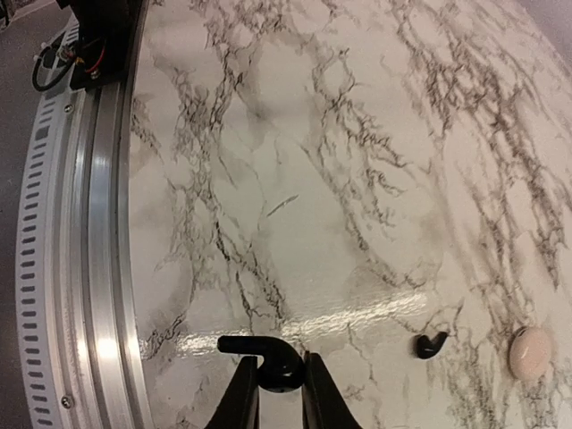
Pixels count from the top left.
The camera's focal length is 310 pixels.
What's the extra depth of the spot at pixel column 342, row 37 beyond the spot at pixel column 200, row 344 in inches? Roughly 4.1 inches.
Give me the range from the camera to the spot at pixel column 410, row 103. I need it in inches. 10.8 inches.
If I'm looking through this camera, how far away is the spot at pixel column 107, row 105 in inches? The camera is 10.2 inches from the spot at pixel column 107, row 105.
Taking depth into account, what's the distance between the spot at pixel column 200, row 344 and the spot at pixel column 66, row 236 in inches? My estimate is 5.7 inches.
